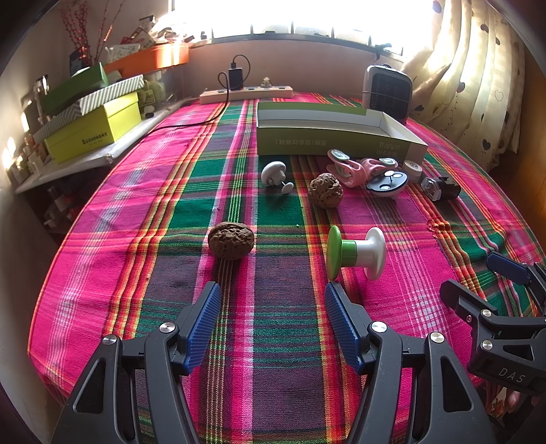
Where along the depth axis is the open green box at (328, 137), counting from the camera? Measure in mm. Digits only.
215

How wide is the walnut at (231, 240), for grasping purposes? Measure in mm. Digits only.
30

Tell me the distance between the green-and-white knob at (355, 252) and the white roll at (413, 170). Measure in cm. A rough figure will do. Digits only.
17

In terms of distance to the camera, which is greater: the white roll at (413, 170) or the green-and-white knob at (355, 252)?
white roll

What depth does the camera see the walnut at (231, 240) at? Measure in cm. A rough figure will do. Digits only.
12

